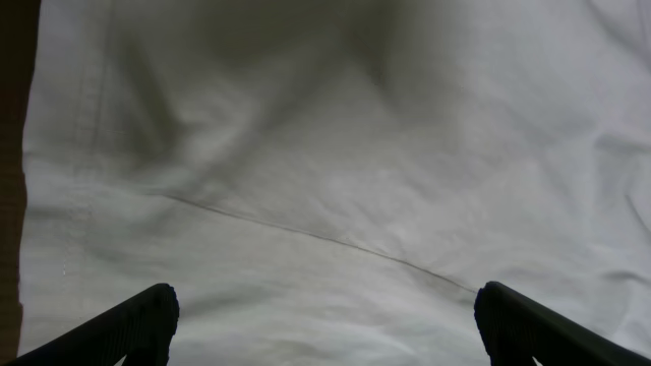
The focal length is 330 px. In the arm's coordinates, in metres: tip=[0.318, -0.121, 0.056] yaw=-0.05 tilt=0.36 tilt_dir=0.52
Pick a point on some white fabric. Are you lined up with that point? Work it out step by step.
White fabric: pixel (319, 159)
Going straight down, the gripper lands at: (283, 220)
Offset right in the picture ≈ 0.018 m
Offset up in the picture ≈ 0.029 m
Picture right, in the arm's axes = (cos(yaw), sin(yaw)) = (cos(-0.05), sin(-0.05)) = (0.999, -0.050)
Picture up, in the arm's axes = (-sin(yaw), cos(yaw)) = (0.050, 0.999)
Move = offset right · picture right + offset up · picture up = 0.018 · (0.999, -0.050) + 0.029 · (0.050, 0.999) = (0.019, 0.028) m
Goal = tip + move = (0.318, -0.121) + (0.019, 0.028) = (0.337, -0.093) m
Distance to move = √(0.019² + 0.028²) = 0.034 m
Lined up (within 0.02 m)? 0.034 ≥ 0.02, so no
